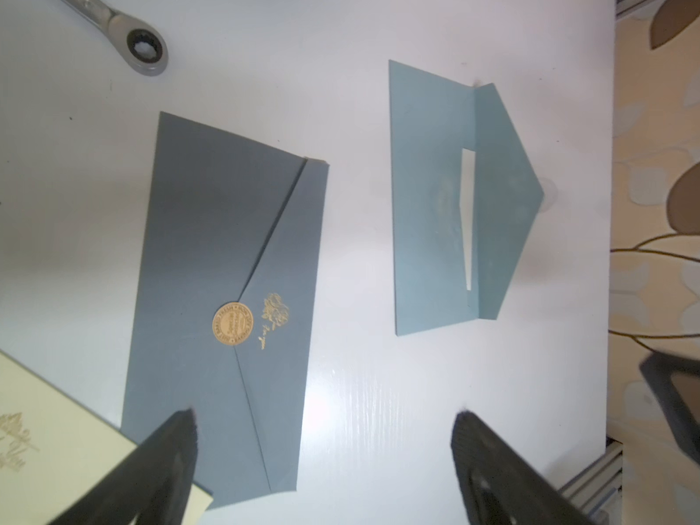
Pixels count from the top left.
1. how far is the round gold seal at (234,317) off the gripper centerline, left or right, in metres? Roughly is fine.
Estimate: 0.06 metres to the left.
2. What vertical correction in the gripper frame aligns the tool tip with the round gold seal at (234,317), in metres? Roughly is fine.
Shift 0.03 metres down.
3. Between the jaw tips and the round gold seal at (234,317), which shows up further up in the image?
The round gold seal at (234,317) is further up in the image.
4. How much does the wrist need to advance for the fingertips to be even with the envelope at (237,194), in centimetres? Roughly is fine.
Around 12 centimetres to go.
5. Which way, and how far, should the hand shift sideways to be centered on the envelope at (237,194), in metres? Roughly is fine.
Maybe 0.06 metres to the left.
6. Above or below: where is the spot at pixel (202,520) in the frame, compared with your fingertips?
In the frame, the spot at pixel (202,520) is below the fingertips.
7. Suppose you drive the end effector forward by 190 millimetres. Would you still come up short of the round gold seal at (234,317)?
no
